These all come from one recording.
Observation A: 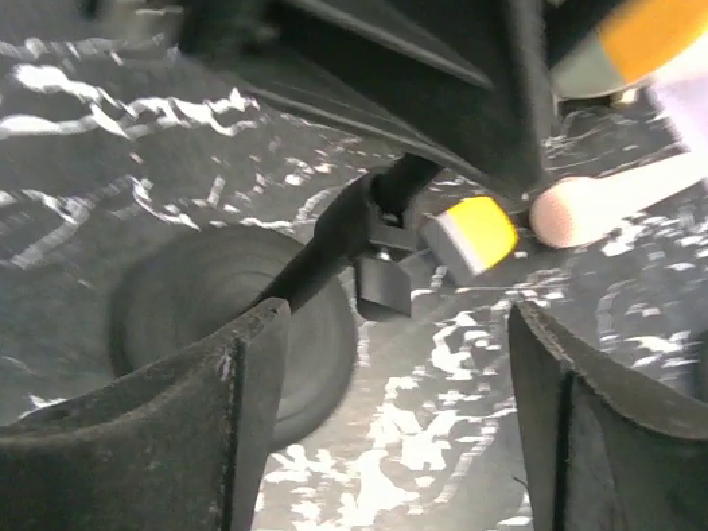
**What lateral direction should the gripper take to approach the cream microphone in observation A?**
right

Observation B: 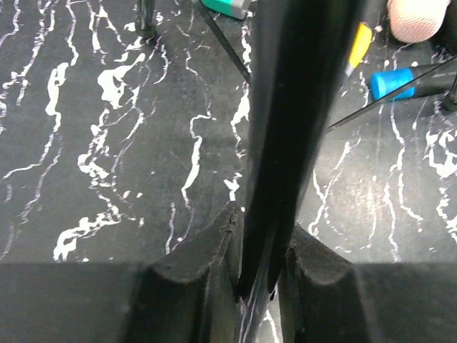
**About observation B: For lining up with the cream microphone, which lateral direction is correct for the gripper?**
right

